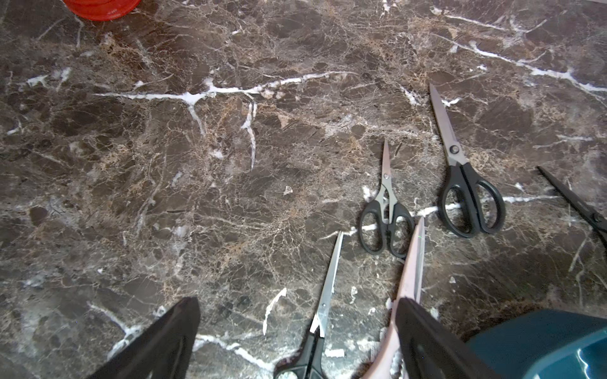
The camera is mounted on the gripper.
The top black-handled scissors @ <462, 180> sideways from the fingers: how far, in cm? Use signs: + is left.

-17.8

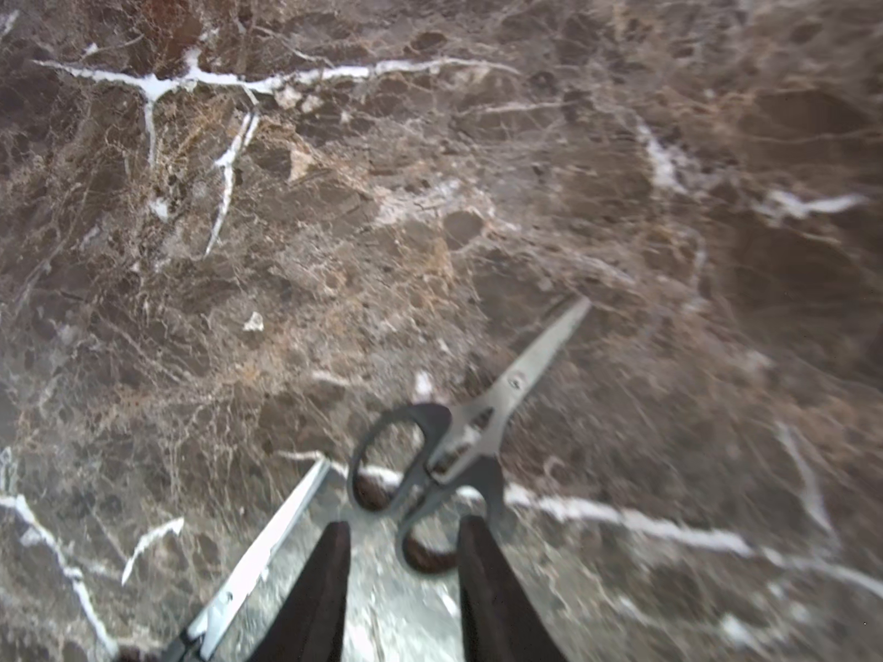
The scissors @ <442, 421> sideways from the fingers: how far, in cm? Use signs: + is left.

-1.8

